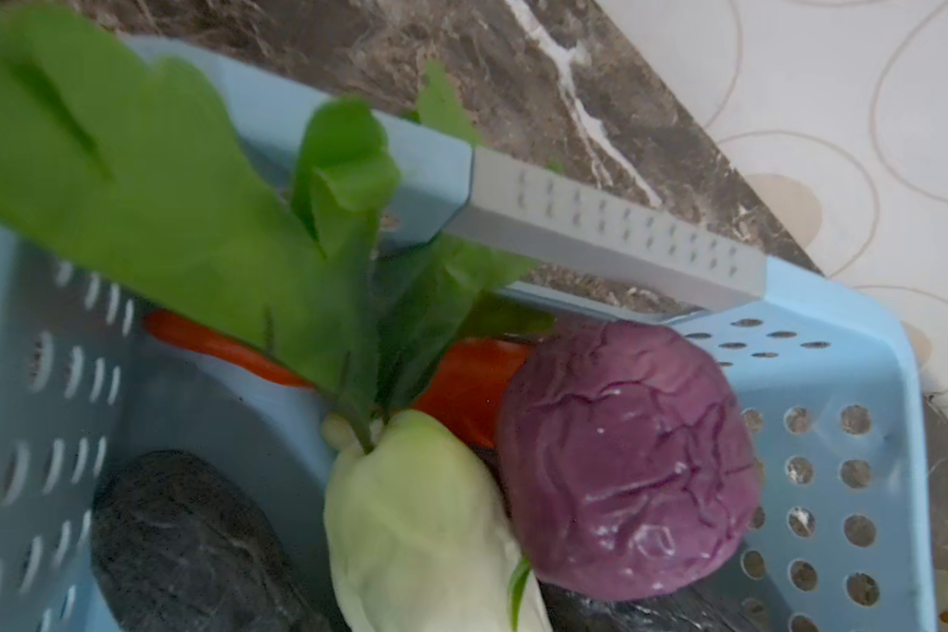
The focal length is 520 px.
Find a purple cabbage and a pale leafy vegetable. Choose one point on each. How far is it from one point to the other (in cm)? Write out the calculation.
Purple cabbage: pixel (623, 466), depth ≈ 9.9 cm
Pale leafy vegetable: pixel (439, 595), depth ≈ 10.3 cm
Offset in the image plane ≈ 4.3 cm
Depth offset = 10.3 - 9.9 = 0.4 cm
Distance = √(offset in the image plane² + depth offset²) = √(4.3² + 0.4²) = 4.3 cm
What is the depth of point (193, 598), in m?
0.113
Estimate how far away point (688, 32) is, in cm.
23.6
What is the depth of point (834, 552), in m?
0.156
